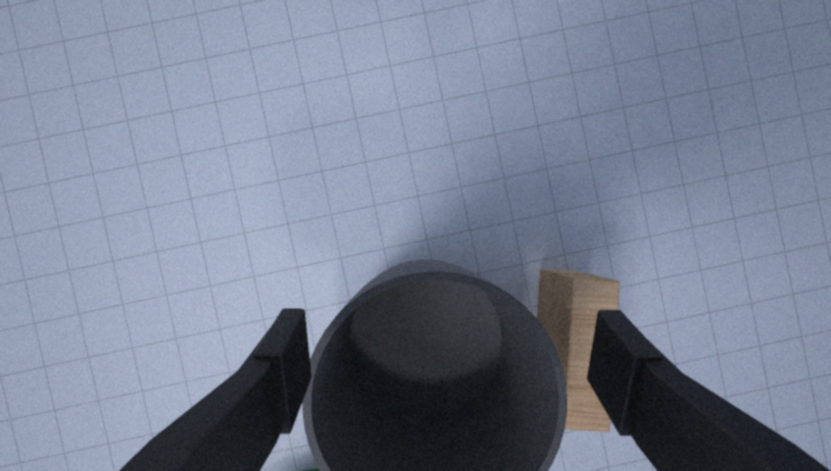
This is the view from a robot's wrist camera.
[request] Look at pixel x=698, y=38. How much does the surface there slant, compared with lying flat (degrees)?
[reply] Approximately 0 degrees.
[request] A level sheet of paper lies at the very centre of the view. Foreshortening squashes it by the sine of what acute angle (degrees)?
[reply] Approximately 89 degrees.
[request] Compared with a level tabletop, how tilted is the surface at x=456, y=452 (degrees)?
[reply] Approximately 89 degrees.
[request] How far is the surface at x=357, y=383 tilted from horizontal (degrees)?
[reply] Approximately 86 degrees.
